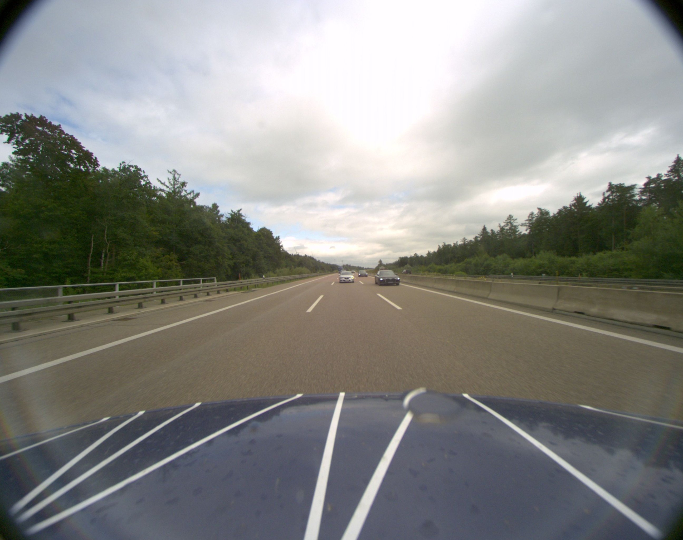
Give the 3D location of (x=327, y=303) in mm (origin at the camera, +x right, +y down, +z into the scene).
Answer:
(-808, 1565, 12414)

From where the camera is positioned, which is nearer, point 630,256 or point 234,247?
point 630,256

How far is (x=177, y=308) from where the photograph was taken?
11773 mm

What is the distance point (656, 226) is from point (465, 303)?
4454 cm

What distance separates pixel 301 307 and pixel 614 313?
33.3 feet

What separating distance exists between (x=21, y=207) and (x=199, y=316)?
40.8 metres

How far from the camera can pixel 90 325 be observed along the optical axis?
799 cm

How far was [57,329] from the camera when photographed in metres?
7.38

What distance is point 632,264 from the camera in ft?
108

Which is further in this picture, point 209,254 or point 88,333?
point 209,254

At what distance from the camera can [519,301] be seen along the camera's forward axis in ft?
30.6

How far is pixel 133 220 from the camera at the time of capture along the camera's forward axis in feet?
113

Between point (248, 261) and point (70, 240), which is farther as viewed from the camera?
point (248, 261)

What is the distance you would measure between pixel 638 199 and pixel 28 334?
107 meters

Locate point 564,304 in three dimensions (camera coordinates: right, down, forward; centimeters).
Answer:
(691, 99, 748)

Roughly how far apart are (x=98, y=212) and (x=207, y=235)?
17385 mm

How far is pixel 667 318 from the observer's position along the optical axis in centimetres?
507

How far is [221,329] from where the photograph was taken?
7.31 m

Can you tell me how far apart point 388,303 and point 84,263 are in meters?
51.3

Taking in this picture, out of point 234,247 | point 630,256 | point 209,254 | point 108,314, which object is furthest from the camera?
point 234,247

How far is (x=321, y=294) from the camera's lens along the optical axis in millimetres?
17191

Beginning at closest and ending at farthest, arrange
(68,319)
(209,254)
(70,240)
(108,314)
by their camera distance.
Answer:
(68,319), (108,314), (70,240), (209,254)

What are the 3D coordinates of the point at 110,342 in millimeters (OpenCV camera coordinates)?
(-5967, 1799, 6164)
